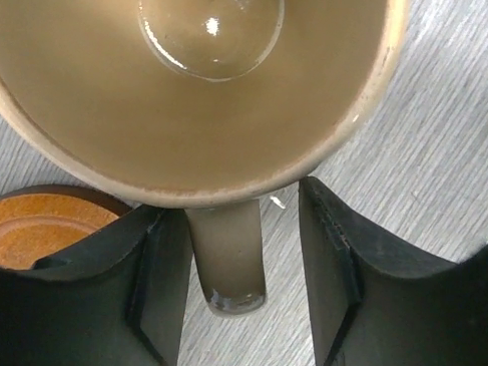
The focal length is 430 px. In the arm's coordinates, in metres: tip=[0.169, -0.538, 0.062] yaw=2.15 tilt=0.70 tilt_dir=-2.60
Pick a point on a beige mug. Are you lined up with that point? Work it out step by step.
Beige mug: at (170, 38)
Spot straight below the gripper: (245, 183)
Gap right in the picture ≈ -0.027 m
Gap up in the picture ≈ 0.050 m
Picture right, in the arm's axes = (cos(yaw), sin(yaw)) = (cos(2.15), sin(2.15)) = (-0.547, 0.837)
Picture up, in the arm's axes = (-sin(yaw), cos(yaw)) = (-0.837, -0.547)
Move = gap right × picture right + gap up × picture up = -0.027 × (-0.547, 0.837) + 0.050 × (-0.837, -0.547) = (-0.027, -0.050) m
New position = tip + move = (0.169, -0.538) + (-0.027, -0.050) = (0.142, -0.588) m
Distance to move = √((-0.027)² + (-0.050)²) = 0.057 m
Lined up (within 0.02 m)? 0.057 ≥ 0.02, so no
